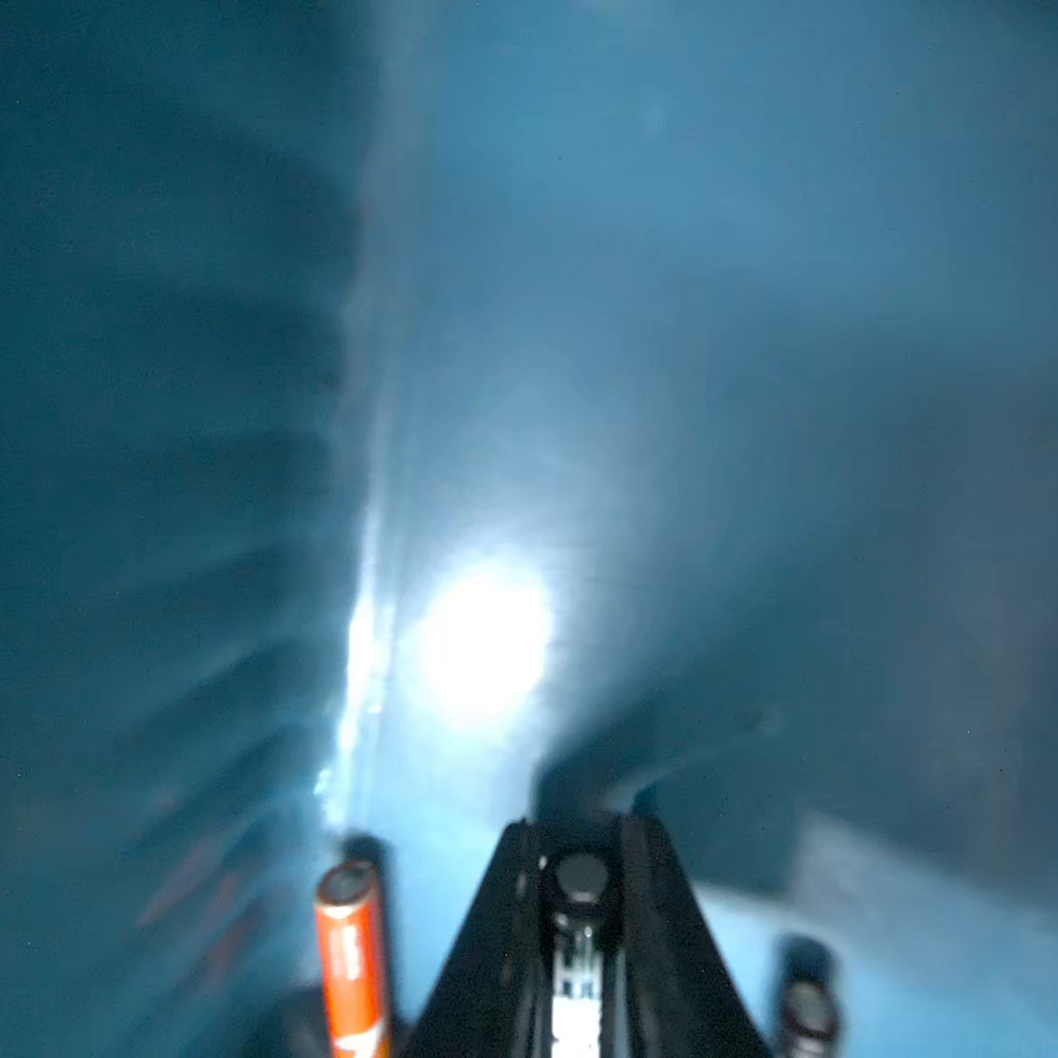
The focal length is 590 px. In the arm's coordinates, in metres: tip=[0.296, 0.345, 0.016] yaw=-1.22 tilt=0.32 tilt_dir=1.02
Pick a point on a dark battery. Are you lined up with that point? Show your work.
Dark battery: at (807, 1012)
Where the gripper would land: (585, 863)
Gap right in the image ≈ 0.036 m
Gap up in the image ≈ -0.019 m
Image right, in the arm's axes = (cos(yaw), sin(yaw)) = (cos(-1.22), sin(-1.22)) = (0.344, -0.939)
Image up, in the arm's axes = (-sin(yaw), cos(yaw)) = (0.939, 0.344)
Move = gap right × image right + gap up × image up = 0.036 × (0.344, -0.939) + (-0.019) × (0.939, 0.344) = (-0.005, -0.040) m
Target = tip + move = (0.296, 0.345) + (-0.005, -0.040) = (0.291, 0.305) m
Distance to move = √((-0.005)² + (-0.040)²) = 0.040 m
Lined up (within 0.02 m)? 0.040 ≥ 0.02, so no
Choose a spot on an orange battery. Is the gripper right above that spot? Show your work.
Orange battery: at (351, 953)
Where the gripper would land: (585, 863)
Gap right in the image ≈ -0.036 m
Gap up in the image ≈ -0.014 m
Image right, in the arm's axes = (cos(yaw), sin(yaw)) = (cos(-1.22), sin(-1.22)) = (0.344, -0.939)
Image up, in the arm's axes = (-sin(yaw), cos(yaw)) = (0.939, 0.344)
Move = gap right × image right + gap up × image up = -0.036 × (0.344, -0.939) + (-0.014) × (0.939, 0.344) = (-0.026, 0.029) m
Target = tip + move = (0.296, 0.345) + (-0.026, 0.029) = (0.270, 0.374) m
Distance to move = √((-0.026)² + 0.029²) = 0.039 m
Lined up (within 0.02 m)? 0.039 ≥ 0.02, so no
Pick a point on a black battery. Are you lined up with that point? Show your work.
Black battery: at (577, 884)
Where the gripper would land: (585, 863)
Gap right in the image ≈ 0.001 m
Gap up in the image ≈ 0.005 m (as if seen from straight overhead; perspective puts the point's pixel below the landing spot)
Image right, in the arm's axes = (cos(yaw), sin(yaw)) = (cos(-1.22), sin(-1.22)) = (0.344, -0.939)
Image up, in the arm's axes = (-sin(yaw), cos(yaw)) = (0.939, 0.344)
Move = gap right × image right + gap up × image up = 0.001 × (0.344, -0.939) + 0.005 × (0.939, 0.344) = (0.005, 0.001) m
Target = tip + move = (0.296, 0.345) + (0.005, 0.001) = (0.301, 0.346) m
Distance to move = √(0.005² + 0.001²) = 0.005 m
Lined up (within 0.02 m)? 0.005 < 0.02, so yes
